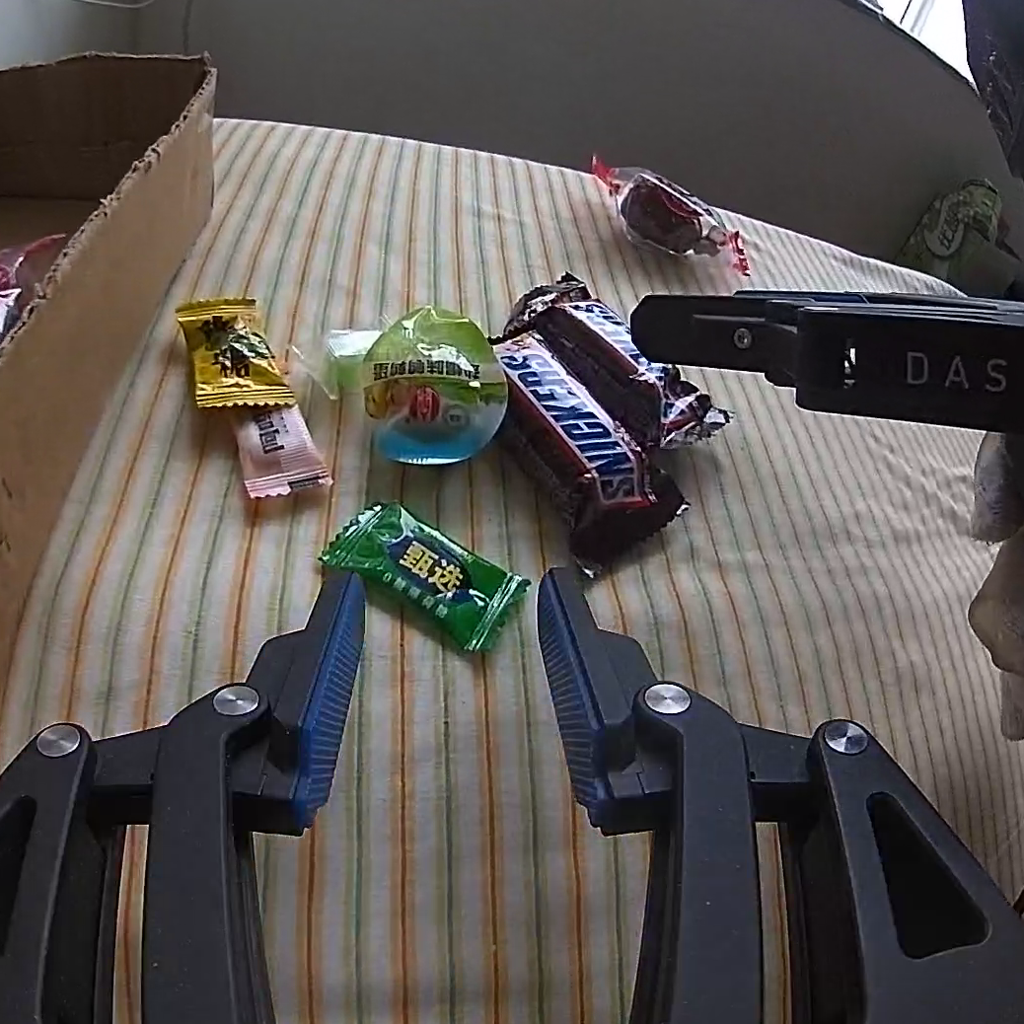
> closer one? the yellow candy at column 230, row 356 / the green candy at column 422, row 573
Going with the green candy.
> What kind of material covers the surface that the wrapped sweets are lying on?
Fabric
> how far the jelly cup at column 427, row 389 from the red-ended cake at column 671, row 217
Close to 16.4 cm.
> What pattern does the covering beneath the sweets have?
Stripes
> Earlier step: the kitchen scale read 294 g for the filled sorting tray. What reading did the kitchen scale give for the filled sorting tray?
294 g
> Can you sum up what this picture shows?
A black gripper with blue-lined jaws is open near several wrapped sweets and Snickers bars on a covered surface, with a cardboard box to the left.
> How wide must the gripper open to fit around the pink candy at column 280, row 453?
Somewhere near 2.1 cm.
> Tell me how far into the scene the pink candy at column 280, row 453 sits, measured from the camera.
Close to 15.5 cm.
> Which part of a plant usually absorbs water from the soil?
The roots
